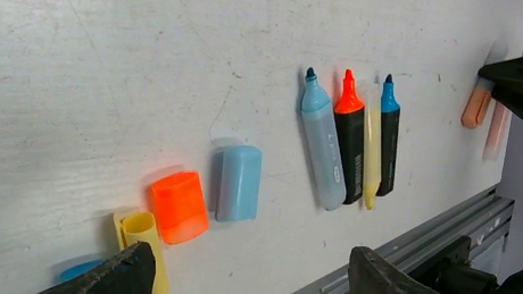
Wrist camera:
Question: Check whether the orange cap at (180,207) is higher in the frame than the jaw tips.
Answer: yes

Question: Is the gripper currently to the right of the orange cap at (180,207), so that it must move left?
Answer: yes

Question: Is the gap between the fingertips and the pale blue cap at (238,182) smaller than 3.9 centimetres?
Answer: no

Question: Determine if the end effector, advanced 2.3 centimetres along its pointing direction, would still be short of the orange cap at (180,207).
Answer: yes

